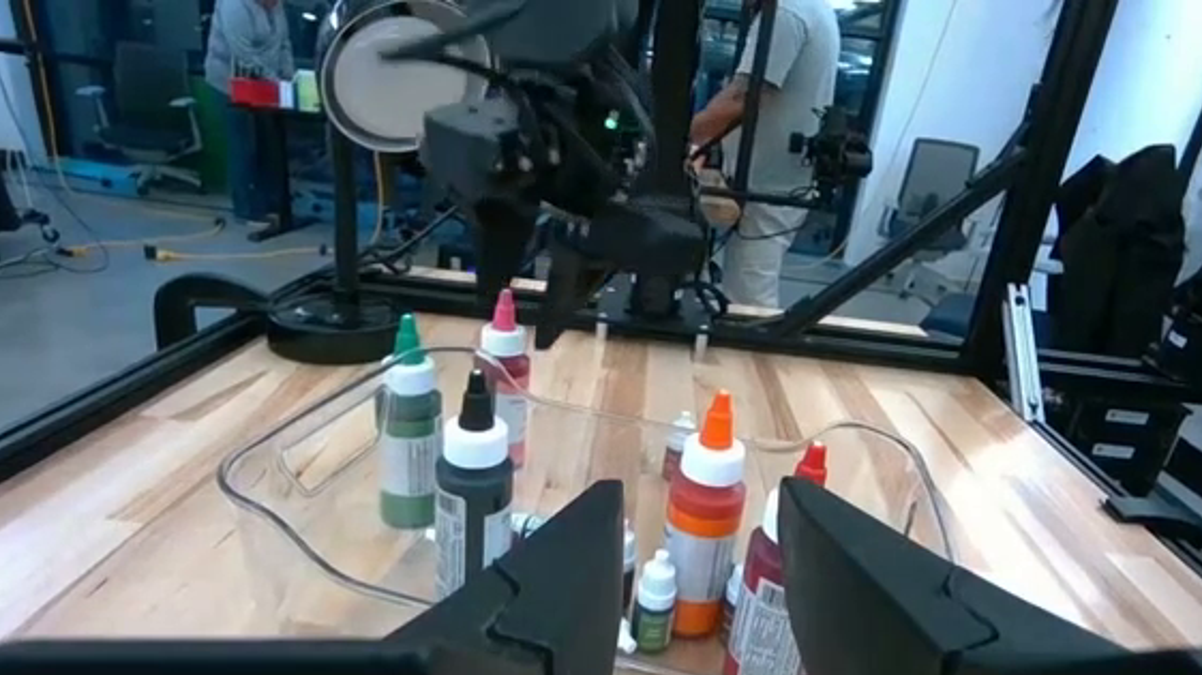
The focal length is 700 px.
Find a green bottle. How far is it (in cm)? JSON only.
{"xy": [412, 399], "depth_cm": 36.4}
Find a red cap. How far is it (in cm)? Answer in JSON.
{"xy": [502, 322], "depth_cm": 43.8}
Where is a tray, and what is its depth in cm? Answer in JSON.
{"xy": [341, 568], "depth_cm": 35.9}
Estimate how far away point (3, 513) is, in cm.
36.5
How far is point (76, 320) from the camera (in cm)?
269.7
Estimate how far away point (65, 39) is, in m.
3.800
